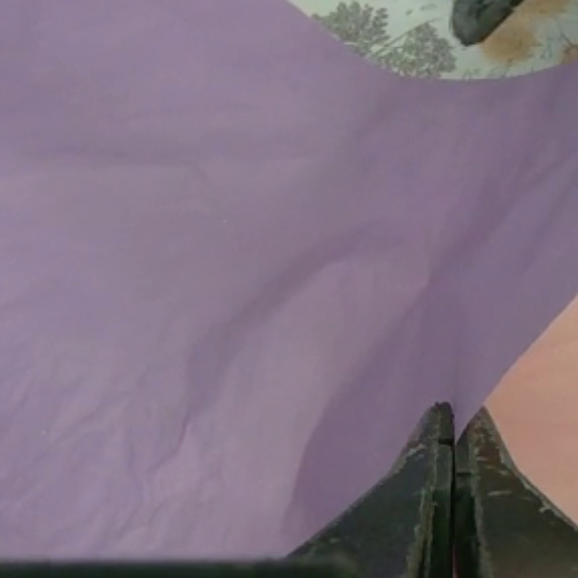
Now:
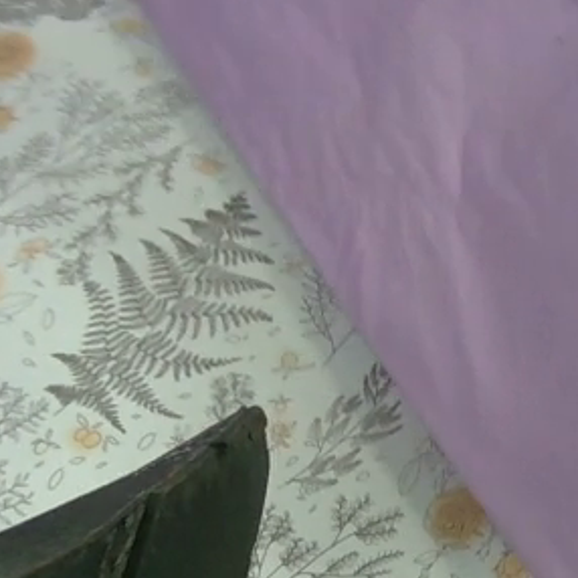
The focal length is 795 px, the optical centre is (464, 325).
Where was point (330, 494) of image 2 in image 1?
hidden
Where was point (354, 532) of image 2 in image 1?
out of view
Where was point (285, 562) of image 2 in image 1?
out of view
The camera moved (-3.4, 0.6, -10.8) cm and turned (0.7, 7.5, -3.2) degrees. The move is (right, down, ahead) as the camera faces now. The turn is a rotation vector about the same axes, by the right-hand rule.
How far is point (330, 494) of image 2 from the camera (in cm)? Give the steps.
Match in image 1: hidden, so can't triangulate
Depth ≈ 40.0 cm
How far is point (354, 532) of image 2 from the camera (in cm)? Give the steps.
Match in image 1: out of view, so can't triangulate
Depth ≈ 39.2 cm
